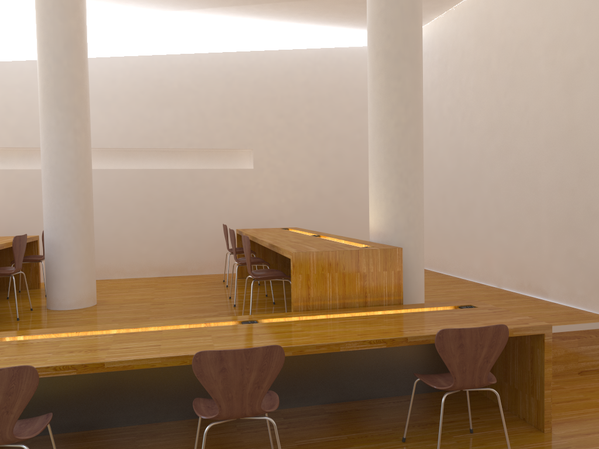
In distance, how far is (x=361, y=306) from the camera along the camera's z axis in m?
3.42

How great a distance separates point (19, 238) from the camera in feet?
14.2

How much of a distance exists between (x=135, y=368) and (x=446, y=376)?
157 centimetres

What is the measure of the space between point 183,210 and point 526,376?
4.76 meters

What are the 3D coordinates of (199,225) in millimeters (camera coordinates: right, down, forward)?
(-1305, 11, 6750)

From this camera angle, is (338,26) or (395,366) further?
(338,26)

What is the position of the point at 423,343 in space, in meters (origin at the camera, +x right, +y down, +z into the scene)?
(0.64, 0.61, 2.67)

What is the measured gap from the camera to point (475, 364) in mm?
2486

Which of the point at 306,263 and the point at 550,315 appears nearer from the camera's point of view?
the point at 306,263

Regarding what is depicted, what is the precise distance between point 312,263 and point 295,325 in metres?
0.52

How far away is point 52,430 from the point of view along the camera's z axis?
9.71ft

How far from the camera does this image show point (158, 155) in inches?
268

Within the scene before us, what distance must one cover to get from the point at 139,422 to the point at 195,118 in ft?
14.6

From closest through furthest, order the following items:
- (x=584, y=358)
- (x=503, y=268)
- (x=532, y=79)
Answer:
(x=584, y=358) < (x=532, y=79) < (x=503, y=268)

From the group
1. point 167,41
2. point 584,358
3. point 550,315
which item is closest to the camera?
point 584,358

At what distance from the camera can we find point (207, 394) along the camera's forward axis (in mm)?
3153

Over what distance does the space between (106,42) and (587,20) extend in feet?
17.5

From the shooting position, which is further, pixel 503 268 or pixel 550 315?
pixel 503 268

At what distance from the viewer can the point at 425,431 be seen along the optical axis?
2.91m

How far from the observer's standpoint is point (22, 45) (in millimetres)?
6304

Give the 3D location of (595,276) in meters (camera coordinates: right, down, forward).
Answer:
(2.36, 0.41, 4.14)

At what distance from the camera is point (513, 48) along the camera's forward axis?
16.6 ft

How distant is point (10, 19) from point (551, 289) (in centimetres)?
670
